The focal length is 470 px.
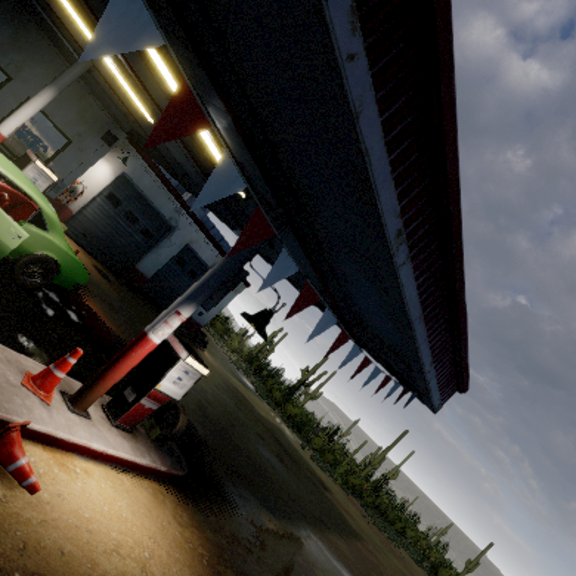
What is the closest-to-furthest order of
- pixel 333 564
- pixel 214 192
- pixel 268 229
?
1. pixel 214 192
2. pixel 268 229
3. pixel 333 564

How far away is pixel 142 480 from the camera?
6.70 m

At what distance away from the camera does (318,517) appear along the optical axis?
1575 cm

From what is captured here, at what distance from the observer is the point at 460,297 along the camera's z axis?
18.4 feet

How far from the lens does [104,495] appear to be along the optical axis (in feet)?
17.9

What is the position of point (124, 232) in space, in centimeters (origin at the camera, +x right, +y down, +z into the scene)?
(-662, -218, 1949)

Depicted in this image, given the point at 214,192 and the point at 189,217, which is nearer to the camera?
the point at 214,192

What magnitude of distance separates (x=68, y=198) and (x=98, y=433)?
13.0m

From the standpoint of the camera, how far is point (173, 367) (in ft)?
22.3

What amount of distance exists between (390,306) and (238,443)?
914 cm

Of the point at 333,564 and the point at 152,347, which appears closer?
the point at 152,347

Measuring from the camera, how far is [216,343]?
43578 mm

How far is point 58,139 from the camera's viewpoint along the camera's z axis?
596 inches

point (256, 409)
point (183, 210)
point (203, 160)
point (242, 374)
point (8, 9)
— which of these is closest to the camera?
point (203, 160)

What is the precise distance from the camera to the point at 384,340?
869 cm

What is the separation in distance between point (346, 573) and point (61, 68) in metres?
16.4

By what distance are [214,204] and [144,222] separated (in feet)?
26.3

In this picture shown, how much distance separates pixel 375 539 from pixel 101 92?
83.9 ft

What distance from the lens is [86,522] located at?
4735 millimetres

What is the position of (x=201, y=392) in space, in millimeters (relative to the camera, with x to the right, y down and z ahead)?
(-2940, 3594, 15931)

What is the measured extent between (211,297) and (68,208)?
13.1m

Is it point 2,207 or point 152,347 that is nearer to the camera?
point 152,347

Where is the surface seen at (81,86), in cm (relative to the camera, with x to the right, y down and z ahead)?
(-616, -598, 1471)
